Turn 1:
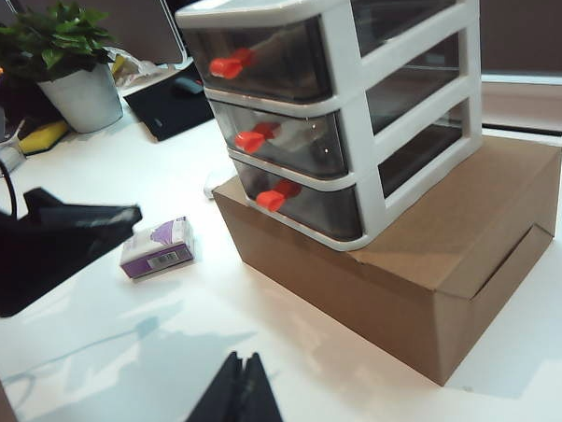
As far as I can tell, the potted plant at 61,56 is 33.3 in from the camera.
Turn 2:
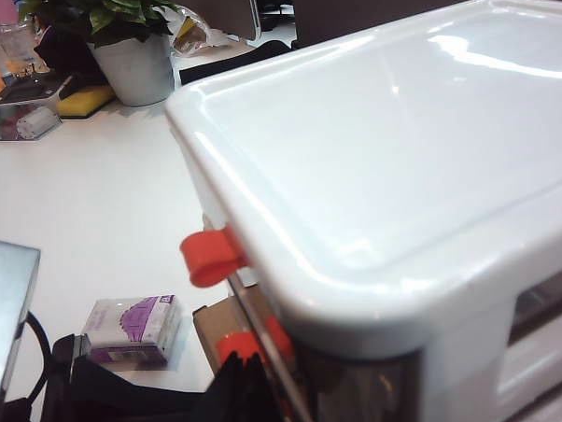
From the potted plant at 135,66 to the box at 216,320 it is 27.6 in.
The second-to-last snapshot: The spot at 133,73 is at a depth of 51.3 in.
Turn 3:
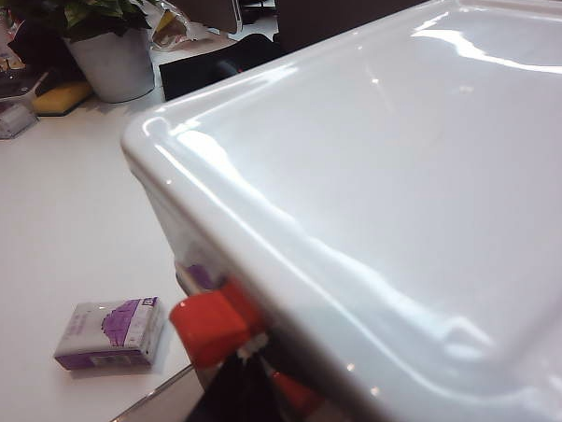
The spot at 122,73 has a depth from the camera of 32.7 in.
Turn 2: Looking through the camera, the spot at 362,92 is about 5.1 in away.
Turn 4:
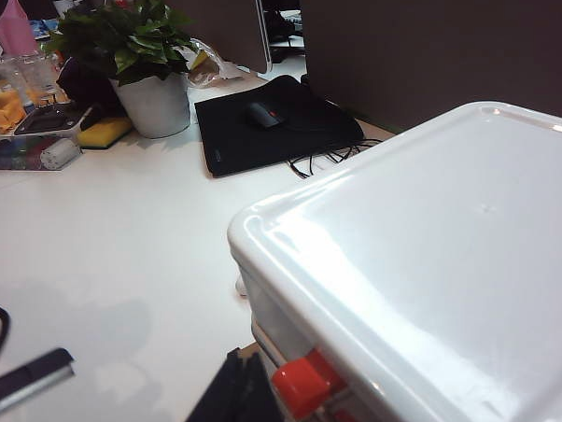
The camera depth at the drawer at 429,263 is 5.5 in.
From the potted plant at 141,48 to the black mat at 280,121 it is 11.1 in.
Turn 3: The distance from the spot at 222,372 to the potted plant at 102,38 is 32.5 in.
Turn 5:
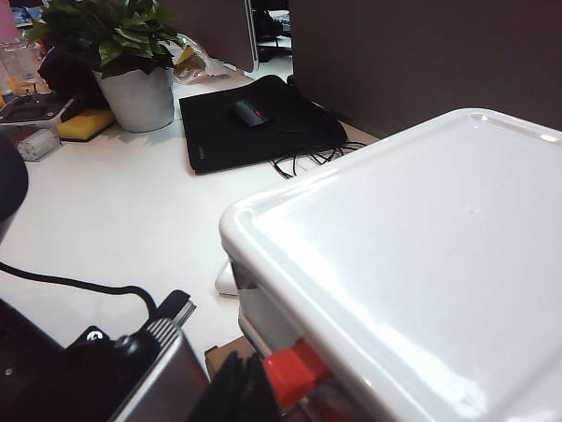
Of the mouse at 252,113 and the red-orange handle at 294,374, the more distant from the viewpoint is the mouse.
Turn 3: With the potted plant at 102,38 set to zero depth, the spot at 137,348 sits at -17.0 in.
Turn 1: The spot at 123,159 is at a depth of 31.4 in.
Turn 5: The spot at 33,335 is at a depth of 7.0 in.
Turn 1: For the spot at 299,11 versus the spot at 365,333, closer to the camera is the spot at 299,11.
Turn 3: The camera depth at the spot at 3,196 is 24.8 in.
